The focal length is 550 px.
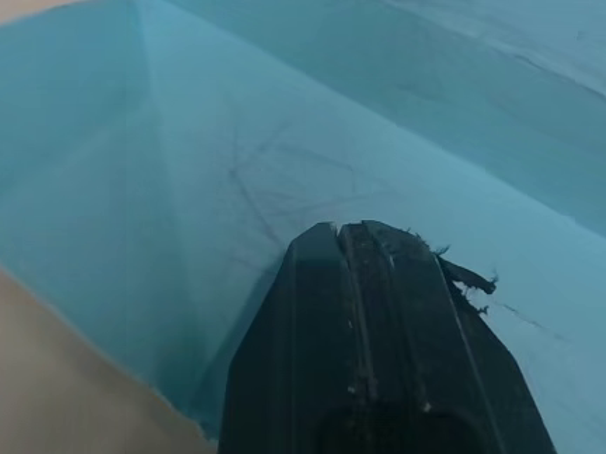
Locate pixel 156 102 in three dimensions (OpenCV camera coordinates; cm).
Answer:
(-3.0, -2.5, 11.1)

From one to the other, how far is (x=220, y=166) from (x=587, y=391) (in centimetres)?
7.8

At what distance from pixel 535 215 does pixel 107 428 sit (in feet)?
0.299

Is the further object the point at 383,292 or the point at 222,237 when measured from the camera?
the point at 222,237

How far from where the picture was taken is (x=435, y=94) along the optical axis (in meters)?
0.116

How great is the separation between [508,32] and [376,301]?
0.252 feet

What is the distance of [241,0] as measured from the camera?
0.121 metres

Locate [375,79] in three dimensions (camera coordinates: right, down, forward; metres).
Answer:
(0.016, -0.032, 0.119)

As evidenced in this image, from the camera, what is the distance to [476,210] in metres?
0.113

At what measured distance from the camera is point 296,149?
4.42 inches

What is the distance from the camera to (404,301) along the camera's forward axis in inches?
2.63

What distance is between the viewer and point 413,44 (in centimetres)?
11.6

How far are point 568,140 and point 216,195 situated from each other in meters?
0.073

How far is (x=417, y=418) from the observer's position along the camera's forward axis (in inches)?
2.23

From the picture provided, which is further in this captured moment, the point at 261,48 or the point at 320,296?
the point at 261,48

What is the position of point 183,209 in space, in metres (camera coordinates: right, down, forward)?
(-0.022, -0.003, 0.101)

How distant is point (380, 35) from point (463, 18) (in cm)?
1.8

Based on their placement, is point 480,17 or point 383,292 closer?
point 383,292

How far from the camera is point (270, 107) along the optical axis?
0.116 meters

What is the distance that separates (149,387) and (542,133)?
0.089 metres

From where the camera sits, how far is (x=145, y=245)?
0.311 ft
